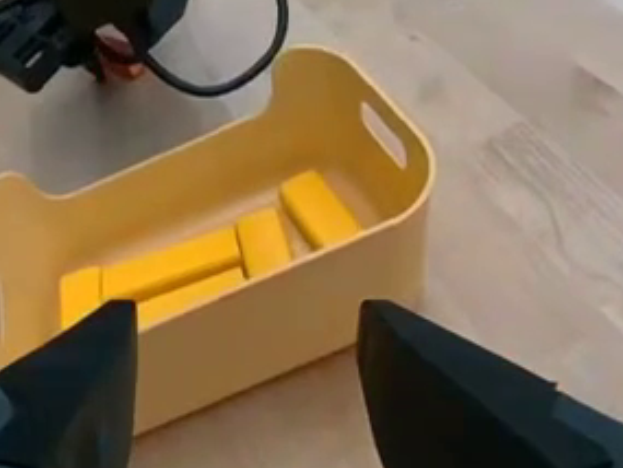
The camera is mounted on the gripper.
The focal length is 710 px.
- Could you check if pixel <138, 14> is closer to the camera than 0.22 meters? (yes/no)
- no
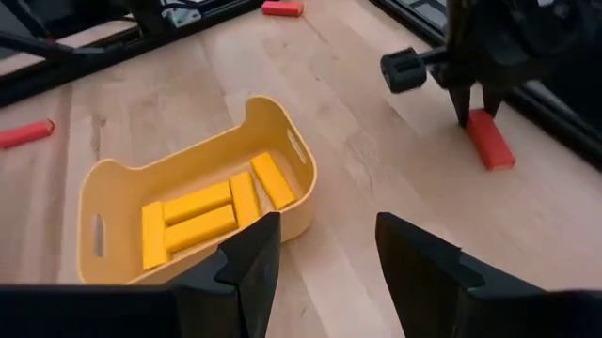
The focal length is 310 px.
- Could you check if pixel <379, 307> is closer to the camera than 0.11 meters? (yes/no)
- no
